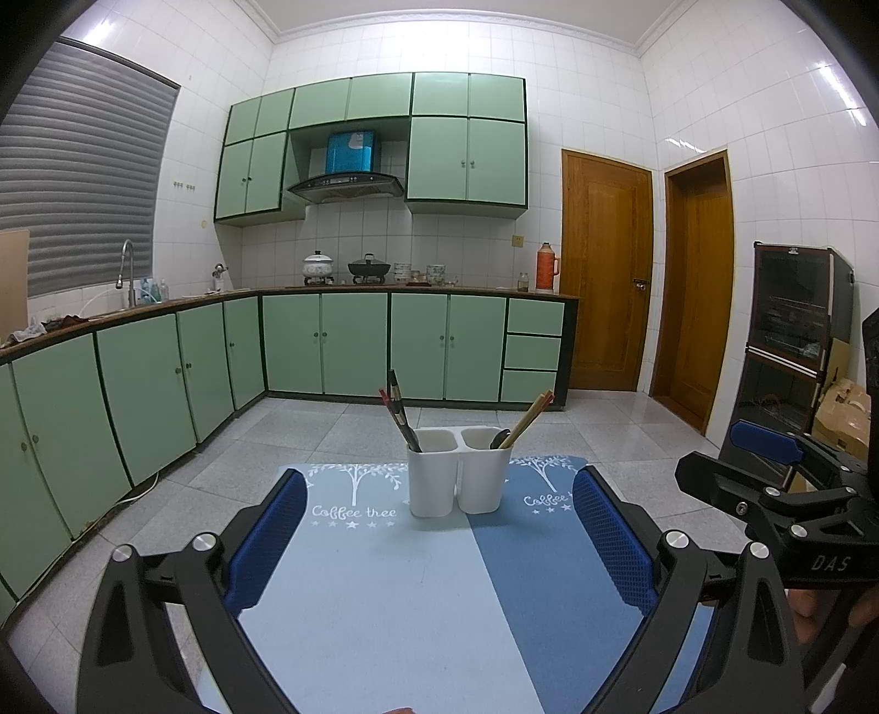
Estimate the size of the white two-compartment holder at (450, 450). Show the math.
Actual span ≈ 14.2 cm
Edge pixels: (408, 472), (506, 470)
Span in the image = sqrt((506 - 408)^2 + (472 - 470)^2) = 98 px
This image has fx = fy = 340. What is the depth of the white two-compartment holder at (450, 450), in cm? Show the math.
Distance from the camera = focal length * actual span / span in the image = 340 * 14.2 / 98 = 49.3 cm
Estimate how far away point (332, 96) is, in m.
1.699
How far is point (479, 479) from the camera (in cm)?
46.8
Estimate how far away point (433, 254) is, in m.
2.444
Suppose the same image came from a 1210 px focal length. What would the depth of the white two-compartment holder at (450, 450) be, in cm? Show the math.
Distance from the camera = focal length * actual span / span in the image = 1210 * 14.2 / 98 = 175.3 cm
